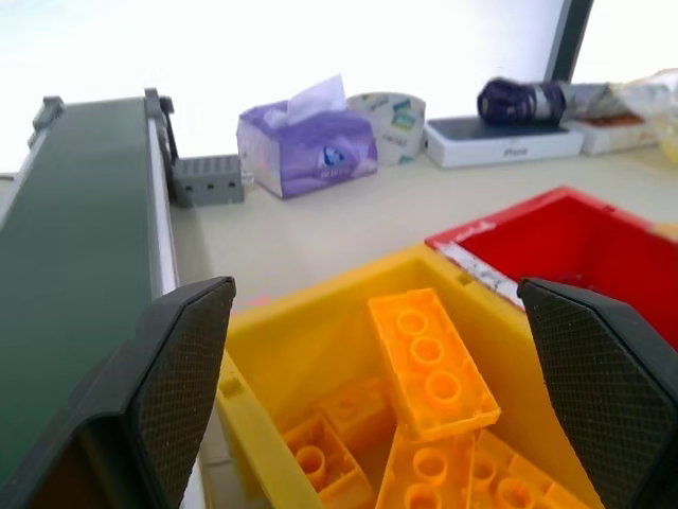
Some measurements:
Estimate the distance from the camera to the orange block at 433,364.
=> 16.2 cm
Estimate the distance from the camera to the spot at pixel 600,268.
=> 25.1 cm
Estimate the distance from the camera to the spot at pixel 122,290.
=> 19.4 cm
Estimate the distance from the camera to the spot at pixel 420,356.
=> 16.7 cm
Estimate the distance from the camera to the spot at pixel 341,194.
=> 42.9 cm
